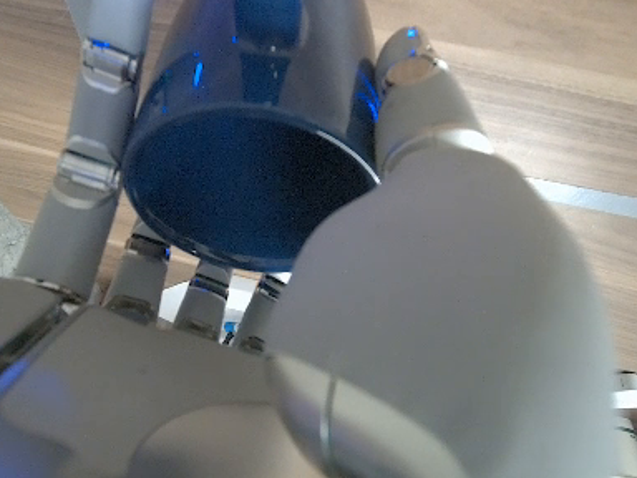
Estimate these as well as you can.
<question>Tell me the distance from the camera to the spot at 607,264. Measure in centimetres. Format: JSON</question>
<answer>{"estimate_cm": 36.7}</answer>
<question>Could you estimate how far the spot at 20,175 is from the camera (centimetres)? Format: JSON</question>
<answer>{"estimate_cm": 37.2}</answer>
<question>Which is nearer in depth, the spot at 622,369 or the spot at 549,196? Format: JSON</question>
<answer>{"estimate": "spot at 549,196"}</answer>
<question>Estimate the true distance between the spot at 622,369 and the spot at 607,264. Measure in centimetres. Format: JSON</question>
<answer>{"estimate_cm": 27.1}</answer>
